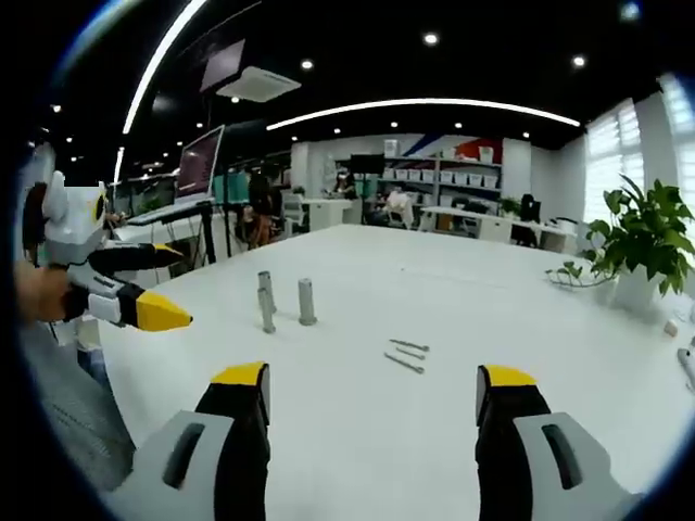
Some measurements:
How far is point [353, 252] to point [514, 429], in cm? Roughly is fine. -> About 72 cm.
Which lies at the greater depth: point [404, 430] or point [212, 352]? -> Point [212, 352].
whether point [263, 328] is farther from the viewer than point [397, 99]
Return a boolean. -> False
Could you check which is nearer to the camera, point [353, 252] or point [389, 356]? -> Point [389, 356].
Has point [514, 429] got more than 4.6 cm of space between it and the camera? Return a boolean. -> True
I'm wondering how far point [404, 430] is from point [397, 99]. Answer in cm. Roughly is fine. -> About 459 cm.
